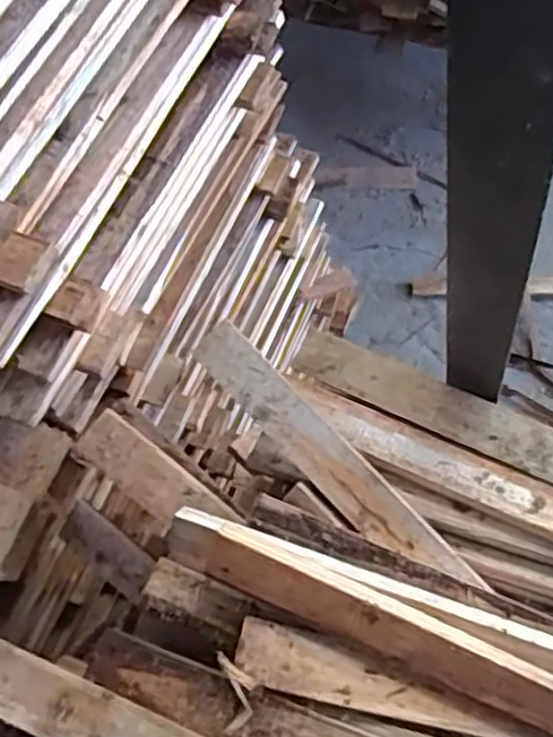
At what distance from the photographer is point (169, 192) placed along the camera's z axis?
794mm

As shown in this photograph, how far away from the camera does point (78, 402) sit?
825mm

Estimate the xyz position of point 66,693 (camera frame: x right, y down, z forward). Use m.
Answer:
(-0.140, 0.222, 0.584)

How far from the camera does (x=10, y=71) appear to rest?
1.797 ft

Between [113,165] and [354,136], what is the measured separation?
4.178 ft

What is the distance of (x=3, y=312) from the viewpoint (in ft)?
2.196

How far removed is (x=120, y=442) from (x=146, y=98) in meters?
0.336

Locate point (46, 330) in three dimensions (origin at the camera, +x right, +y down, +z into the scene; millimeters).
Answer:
(-198, -38, 720)

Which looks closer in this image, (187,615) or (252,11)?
(187,615)

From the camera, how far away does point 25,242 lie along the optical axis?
599 millimetres

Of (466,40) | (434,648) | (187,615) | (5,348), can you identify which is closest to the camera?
(466,40)

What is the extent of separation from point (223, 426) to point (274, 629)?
21.91 inches

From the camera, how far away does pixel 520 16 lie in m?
0.230

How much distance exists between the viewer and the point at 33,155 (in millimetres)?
611

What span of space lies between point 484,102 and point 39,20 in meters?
0.390

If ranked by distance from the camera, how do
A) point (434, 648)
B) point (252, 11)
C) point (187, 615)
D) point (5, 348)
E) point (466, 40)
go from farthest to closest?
point (252, 11)
point (5, 348)
point (187, 615)
point (434, 648)
point (466, 40)

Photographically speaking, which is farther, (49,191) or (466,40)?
(49,191)

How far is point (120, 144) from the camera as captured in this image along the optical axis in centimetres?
72.7

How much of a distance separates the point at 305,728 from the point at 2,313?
401mm

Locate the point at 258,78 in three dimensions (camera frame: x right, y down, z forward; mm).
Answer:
(-18, -330, 841)

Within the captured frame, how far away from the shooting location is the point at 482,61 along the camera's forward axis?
0.260 metres

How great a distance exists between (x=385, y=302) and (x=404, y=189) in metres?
0.309
